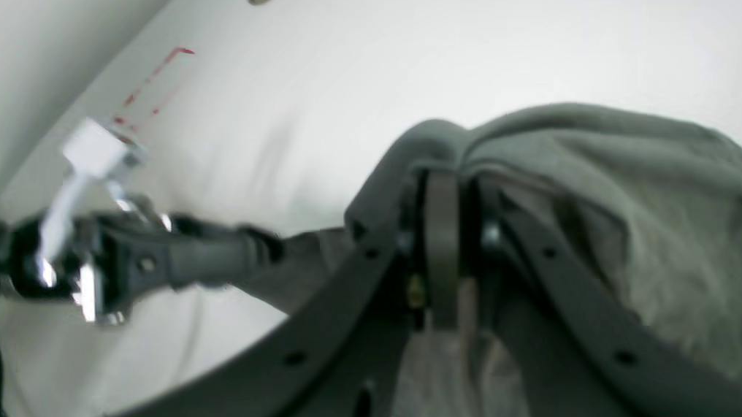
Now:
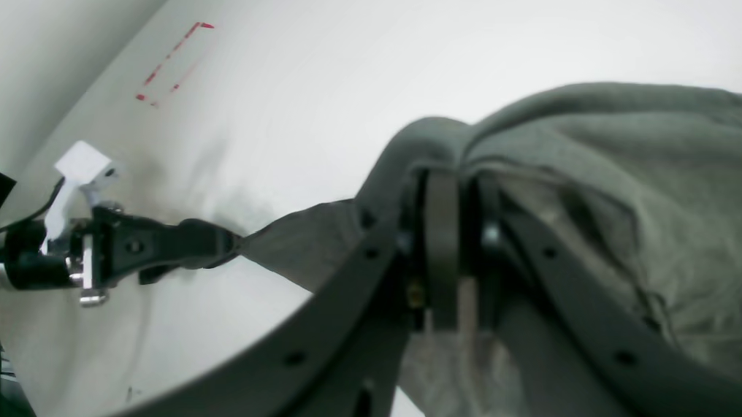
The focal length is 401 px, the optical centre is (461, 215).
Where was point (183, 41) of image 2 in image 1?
[163, 66]
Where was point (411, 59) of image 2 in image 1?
[391, 90]
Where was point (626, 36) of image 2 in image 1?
[591, 72]
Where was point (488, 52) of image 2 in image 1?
[464, 85]
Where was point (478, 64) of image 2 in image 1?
[455, 96]
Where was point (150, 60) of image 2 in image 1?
[129, 85]
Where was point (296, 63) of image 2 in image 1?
[278, 91]
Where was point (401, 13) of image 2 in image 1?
[381, 45]
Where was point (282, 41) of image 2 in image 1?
[265, 69]
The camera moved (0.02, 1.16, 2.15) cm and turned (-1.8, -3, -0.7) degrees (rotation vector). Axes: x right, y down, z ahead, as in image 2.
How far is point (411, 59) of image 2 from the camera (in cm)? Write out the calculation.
Same point in image 1: (391, 90)
Lens distortion: small
Corrected for the turn = (391, 90) rotated by (1.8, 3, 0.7) degrees = (413, 76)
Shift in y = 76 - 59 = 17 px
Pixels from centre = 76 - 215 = -139 px
Depth = (focal length * move down - pixels from centre * move ahead) / shift = (401 * 1.16 - (-139) * 2.15) / 17 = (465.16 - (-298.85)) / 17 = 764.01 / 17 = 44.9 cm
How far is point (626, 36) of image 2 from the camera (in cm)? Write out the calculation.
Same point in image 1: (591, 72)
Lens distortion: small
Corrected for the turn = (591, 72) rotated by (1.8, 3, 0.7) degrees = (618, 57)
Shift in y = 57 - 36 = 21 px
Pixels from centre = 57 - 215 = -158 px
Depth = (focal length * move down - pixels from centre * move ahead) / shift = (401 * 1.16 - (-158) * 2.15) / 21 = (465.16 - (-339.7)) / 21 = 804.86 / 21 = 38.3 cm
